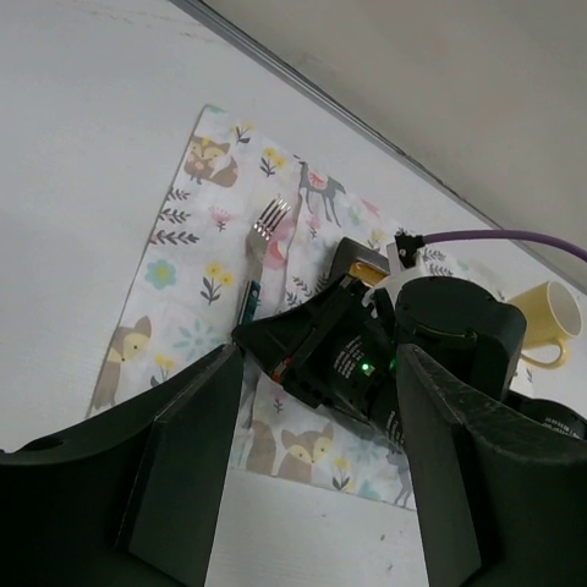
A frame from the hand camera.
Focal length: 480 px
| L/R offset from the gripper to the fork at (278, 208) | Left 5.4 cm. |
| L/R offset from the gripper to the cloth at (188, 284) | Left 12.1 cm. |
| fingers to the cloth at (188, 284) forward along the approach axis | 19.3 cm. |
| the fork observed depth | 51.2 cm. |
